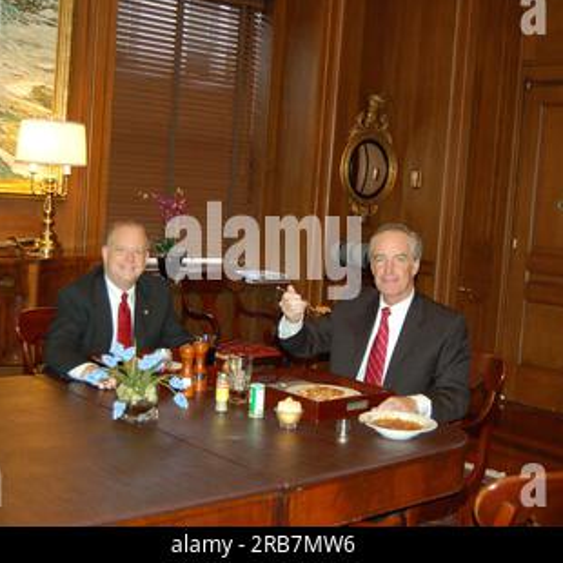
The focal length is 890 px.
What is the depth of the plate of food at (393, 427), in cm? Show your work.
Edge pixels: (358, 419), (438, 425)
True size ≈ 22.4 cm
Size in pixels = √((438 − 358)² + (425 − 419)²) = 80 px
Depth = focal length × true size / size in pixels = 890 × 22.4 / 80 = 249.2 cm
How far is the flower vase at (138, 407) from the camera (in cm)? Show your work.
Edge pixels: (148, 387), (148, 422)
True size ≈ 9.8 cm
Size in pixels = 422 − 387 = 35 px
Depth = focal length × true size / size in pixels = 890 × 9.8 / 35 = 249.2 cm
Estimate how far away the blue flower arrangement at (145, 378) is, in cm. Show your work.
Edge pixels: (102, 355), (187, 407)
True size ≈ 27.5 cm
Size in pixels = √((187 − 102)² + (407 − 355)²) = 100 px
Depth = focal length × true size / size in pixels = 890 × 27.5 / 100 = 244.8 cm
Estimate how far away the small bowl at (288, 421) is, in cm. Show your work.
Edge pixels: (276, 417), (301, 417)
True size ≈ 6.9 cm
Size in pixels = 301 − 276 = 25 px
Depth = focal length × true size / size in pixels = 890 × 6.9 / 25 = 245.6 cm
